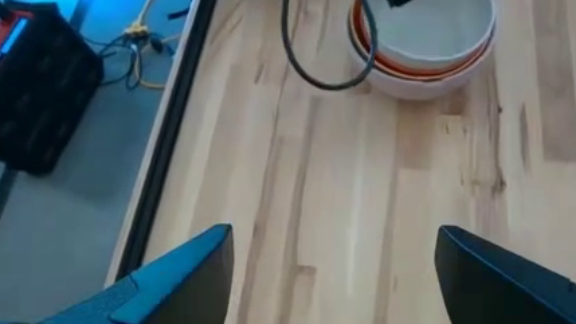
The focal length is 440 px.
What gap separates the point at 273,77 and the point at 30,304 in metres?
1.345

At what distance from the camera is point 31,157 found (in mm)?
1589

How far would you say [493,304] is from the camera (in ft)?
0.259

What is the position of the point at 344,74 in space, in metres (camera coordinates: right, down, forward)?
(0.084, -0.130, 0.650)

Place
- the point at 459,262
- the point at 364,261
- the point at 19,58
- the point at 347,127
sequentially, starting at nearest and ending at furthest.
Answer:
1. the point at 459,262
2. the point at 364,261
3. the point at 347,127
4. the point at 19,58

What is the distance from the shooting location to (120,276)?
21.85 inches

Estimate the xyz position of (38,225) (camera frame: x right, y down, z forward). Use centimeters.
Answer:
(-93.4, 23.6, 161.8)

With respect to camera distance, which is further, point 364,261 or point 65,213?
point 65,213

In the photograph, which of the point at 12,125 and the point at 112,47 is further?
the point at 112,47

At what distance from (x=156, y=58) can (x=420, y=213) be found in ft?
5.201

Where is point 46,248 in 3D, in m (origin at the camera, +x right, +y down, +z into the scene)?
(-0.878, 0.313, 1.569)

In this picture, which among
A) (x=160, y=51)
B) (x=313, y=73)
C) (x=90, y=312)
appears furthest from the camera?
(x=160, y=51)

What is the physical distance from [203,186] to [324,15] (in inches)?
13.32

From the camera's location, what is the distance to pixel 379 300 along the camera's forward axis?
0.503 m

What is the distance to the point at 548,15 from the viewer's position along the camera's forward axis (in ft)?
2.099

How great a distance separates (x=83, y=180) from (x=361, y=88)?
4.491ft

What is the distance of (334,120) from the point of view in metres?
0.618

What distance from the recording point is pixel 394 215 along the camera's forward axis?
544mm

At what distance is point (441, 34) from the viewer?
23.12 inches

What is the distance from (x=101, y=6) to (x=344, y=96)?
1.843 meters

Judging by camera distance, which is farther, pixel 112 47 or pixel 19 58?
pixel 112 47

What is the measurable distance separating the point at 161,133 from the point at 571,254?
1.806ft

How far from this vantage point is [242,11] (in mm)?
741
